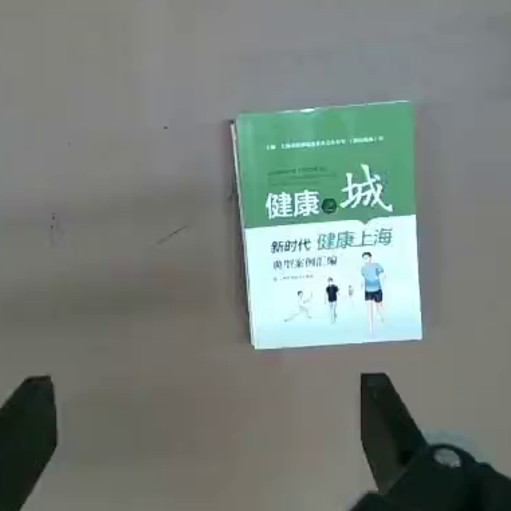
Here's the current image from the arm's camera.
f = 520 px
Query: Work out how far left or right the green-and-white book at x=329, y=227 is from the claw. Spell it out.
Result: ten centimetres to the right
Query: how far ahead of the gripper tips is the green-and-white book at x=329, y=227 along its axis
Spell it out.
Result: thirty-six centimetres
